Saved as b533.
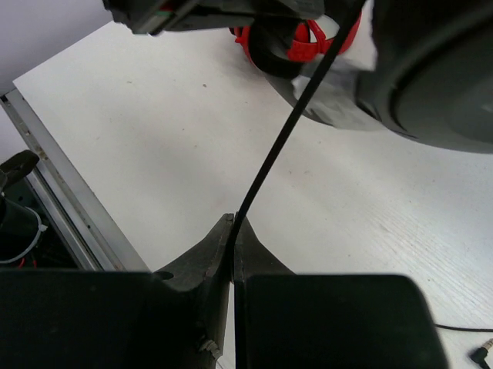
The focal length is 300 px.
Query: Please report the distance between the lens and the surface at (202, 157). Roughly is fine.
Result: 38 centimetres.
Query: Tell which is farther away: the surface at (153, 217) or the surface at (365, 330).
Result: The surface at (153, 217).
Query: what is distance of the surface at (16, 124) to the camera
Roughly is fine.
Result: 45 centimetres.
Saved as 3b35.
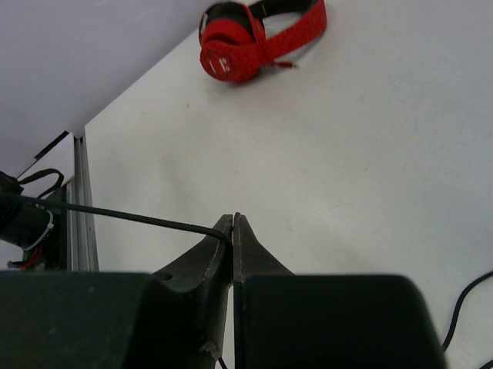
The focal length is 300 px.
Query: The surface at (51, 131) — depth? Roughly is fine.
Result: 68 centimetres.
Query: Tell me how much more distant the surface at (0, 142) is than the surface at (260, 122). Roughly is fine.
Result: 28 centimetres.
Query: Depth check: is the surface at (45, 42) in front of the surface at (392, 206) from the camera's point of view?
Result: No.
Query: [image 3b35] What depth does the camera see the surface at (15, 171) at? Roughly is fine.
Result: 69 centimetres.
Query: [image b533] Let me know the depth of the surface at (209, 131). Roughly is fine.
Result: 40 centimetres.
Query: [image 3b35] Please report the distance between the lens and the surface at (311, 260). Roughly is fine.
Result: 24 centimetres.
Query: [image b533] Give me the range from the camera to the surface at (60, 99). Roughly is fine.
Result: 46 centimetres.
